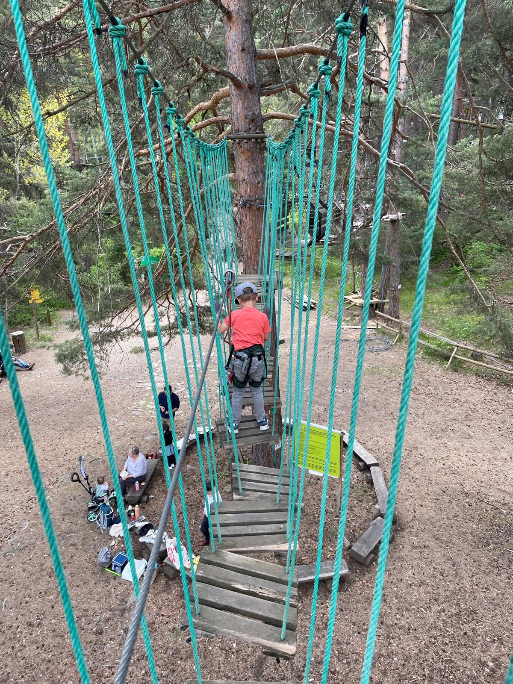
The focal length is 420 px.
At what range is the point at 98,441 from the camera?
236 inches

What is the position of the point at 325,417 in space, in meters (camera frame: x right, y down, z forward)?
(1.00, 1.09, 6.13)

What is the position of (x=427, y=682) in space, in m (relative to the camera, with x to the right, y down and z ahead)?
(1.11, 2.21, 2.75)

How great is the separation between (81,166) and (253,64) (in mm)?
8756

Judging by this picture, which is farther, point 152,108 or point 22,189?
point 22,189

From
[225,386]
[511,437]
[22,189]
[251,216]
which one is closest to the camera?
[225,386]

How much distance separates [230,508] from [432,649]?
6.49 ft

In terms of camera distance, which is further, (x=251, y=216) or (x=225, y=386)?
(x=251, y=216)

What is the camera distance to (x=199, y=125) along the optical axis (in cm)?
370

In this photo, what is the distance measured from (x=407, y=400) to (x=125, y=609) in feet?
11.3

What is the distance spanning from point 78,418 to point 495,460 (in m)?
5.94

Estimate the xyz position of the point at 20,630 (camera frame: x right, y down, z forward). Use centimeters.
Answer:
(-179, 219, 321)

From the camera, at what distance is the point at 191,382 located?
24.8ft

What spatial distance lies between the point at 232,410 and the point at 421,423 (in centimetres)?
385

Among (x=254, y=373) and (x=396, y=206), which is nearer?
(x=254, y=373)

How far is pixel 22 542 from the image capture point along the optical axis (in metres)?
4.14

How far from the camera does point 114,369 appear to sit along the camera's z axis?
842cm

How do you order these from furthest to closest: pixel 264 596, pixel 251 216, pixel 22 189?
pixel 22 189 → pixel 251 216 → pixel 264 596

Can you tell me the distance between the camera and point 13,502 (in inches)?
189

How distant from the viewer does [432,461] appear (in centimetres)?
510

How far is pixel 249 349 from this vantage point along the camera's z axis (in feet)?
9.76

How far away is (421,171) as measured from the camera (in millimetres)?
7469

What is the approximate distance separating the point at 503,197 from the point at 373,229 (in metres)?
3.99
